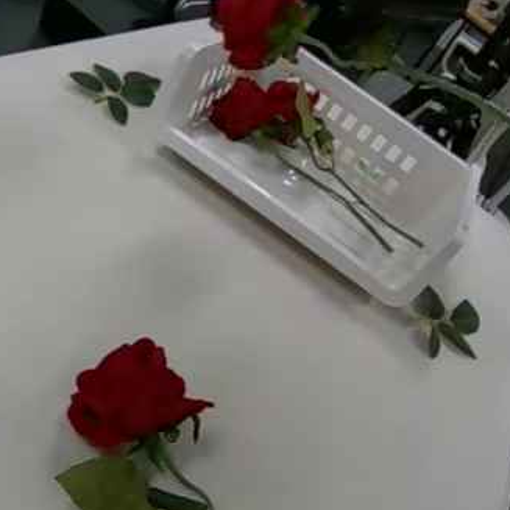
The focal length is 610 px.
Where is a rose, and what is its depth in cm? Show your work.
Pixel: (138, 390)
Endpoints: (73, 428), (174, 372)
Size in the image = √((174 − 73)² + (428 − 372)²) = 115 px
Physical size ≈ 7.9 cm
Distance = focal length × physical size / size in the image = 610 × 7.9 / 115 = 41.9 cm
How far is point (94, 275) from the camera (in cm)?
54.3
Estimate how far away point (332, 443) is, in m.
0.53
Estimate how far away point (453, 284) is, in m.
0.83
